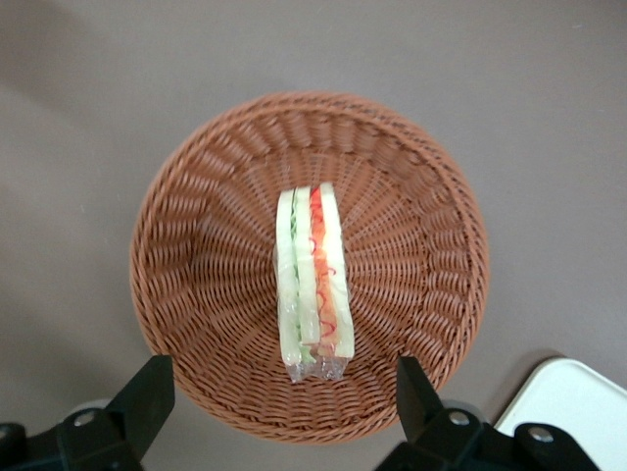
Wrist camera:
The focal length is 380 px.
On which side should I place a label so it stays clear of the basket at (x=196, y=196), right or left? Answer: Right.
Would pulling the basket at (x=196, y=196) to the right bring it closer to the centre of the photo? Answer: Yes.
